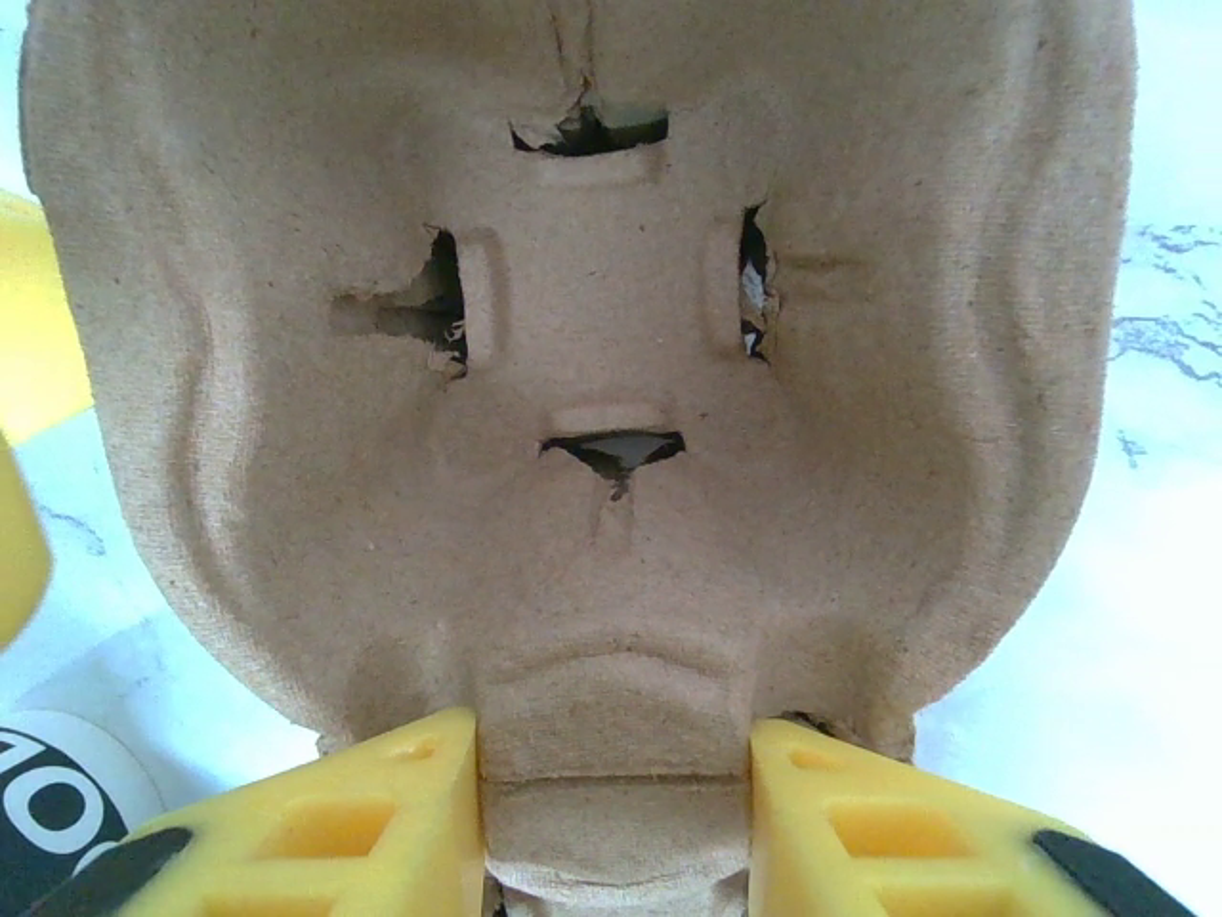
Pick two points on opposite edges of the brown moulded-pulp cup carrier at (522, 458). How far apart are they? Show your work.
True size ~ 10.2 cm
Edge pixels: (109, 458), (1093, 458)
Apparent size = 1093 - 109 = 984 px
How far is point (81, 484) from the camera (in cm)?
16.7
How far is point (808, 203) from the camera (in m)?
0.095
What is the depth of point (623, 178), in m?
0.111
